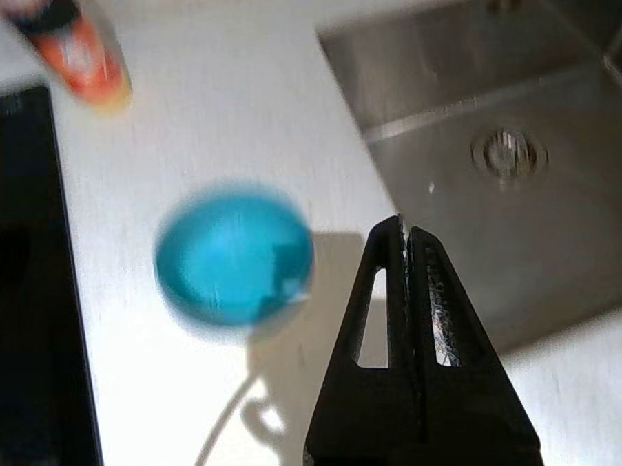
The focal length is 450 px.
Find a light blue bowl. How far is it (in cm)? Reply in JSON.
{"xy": [235, 248], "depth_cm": 39.2}
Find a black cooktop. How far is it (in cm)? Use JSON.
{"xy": [2, 376], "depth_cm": 36.0}
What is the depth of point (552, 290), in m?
0.617
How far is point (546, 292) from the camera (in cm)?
61.6
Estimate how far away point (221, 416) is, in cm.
34.9
